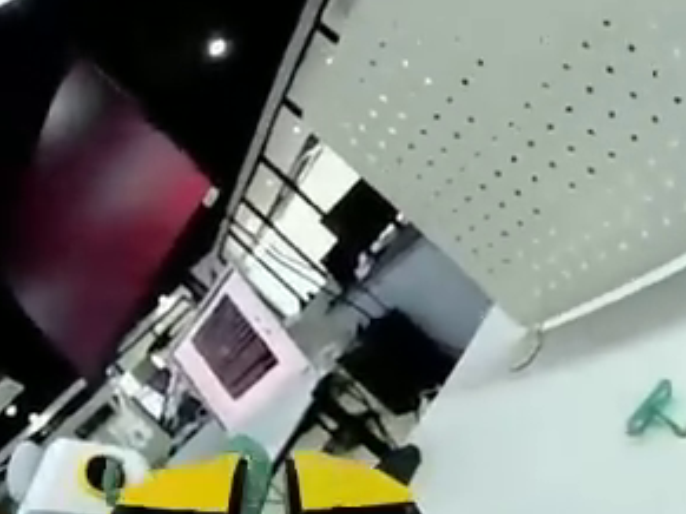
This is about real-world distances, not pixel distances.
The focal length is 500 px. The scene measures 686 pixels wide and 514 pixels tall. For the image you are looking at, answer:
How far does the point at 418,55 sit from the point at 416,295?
2.208m

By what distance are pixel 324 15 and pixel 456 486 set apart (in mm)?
4140

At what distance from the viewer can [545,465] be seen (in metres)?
0.356

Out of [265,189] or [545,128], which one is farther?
[265,189]

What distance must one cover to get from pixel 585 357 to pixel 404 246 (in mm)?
2106

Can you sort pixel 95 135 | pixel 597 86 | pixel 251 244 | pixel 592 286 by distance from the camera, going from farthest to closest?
pixel 251 244
pixel 95 135
pixel 592 286
pixel 597 86

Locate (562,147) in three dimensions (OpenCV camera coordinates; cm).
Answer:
(18.7, -8.8, 38.4)

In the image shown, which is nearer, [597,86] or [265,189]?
[597,86]

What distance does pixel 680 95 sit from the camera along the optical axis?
28.9 cm

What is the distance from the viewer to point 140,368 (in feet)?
18.814

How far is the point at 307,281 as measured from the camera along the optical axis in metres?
5.749

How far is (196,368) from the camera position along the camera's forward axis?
993 mm

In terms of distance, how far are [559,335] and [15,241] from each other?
99.4 centimetres

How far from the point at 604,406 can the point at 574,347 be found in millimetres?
116

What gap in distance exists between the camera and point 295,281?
5.855 metres

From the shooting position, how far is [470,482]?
428 millimetres

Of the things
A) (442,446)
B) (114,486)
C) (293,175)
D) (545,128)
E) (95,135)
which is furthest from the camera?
(293,175)

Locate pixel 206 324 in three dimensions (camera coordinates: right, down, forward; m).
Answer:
(-0.261, 0.132, 0.932)

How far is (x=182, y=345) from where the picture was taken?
1.000 m

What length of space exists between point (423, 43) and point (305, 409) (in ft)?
1.826

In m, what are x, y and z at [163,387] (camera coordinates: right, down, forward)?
(-2.084, 1.593, 5.519)

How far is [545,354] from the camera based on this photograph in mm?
500
